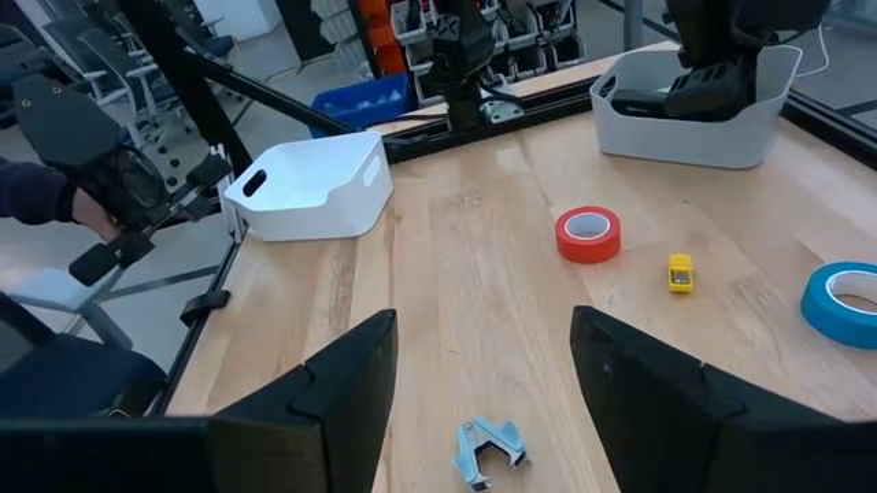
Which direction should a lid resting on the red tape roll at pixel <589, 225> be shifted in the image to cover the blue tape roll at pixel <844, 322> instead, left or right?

Right.

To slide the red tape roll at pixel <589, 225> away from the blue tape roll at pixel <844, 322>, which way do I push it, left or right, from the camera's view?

Left.

